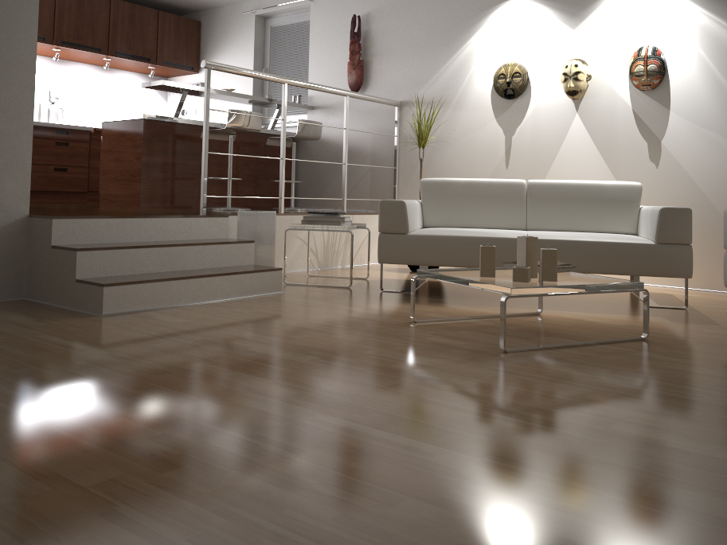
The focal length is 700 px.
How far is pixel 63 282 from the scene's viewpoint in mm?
3532

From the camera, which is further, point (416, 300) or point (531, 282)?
point (416, 300)

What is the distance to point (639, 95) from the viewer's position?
5.09 metres

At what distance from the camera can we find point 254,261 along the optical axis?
4.67 metres

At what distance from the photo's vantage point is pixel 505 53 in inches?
225

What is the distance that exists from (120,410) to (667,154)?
436 centimetres

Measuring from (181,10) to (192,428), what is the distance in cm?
736

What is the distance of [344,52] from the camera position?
675 cm

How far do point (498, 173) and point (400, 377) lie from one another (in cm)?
378

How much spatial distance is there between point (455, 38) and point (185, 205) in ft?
9.24

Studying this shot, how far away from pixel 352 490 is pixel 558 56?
4.76 m

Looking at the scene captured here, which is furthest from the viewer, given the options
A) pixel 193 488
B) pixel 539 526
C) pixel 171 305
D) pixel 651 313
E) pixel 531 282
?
pixel 651 313

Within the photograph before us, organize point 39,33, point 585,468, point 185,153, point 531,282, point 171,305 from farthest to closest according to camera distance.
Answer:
point 39,33
point 185,153
point 171,305
point 531,282
point 585,468

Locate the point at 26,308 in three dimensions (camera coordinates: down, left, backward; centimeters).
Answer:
(17, 167, -348)

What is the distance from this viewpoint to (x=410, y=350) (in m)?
2.79

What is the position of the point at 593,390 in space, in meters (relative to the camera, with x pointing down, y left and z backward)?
(0.36, -0.72, -2.30)

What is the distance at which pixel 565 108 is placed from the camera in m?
5.43

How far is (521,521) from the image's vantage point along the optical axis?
1381 mm

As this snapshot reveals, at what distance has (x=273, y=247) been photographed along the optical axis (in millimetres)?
4785

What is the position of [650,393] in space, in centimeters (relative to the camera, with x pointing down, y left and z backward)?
(37, -89, -229)

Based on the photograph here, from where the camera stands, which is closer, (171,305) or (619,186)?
(171,305)

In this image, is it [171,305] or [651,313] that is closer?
[171,305]

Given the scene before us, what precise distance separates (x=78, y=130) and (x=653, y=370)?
20.4ft
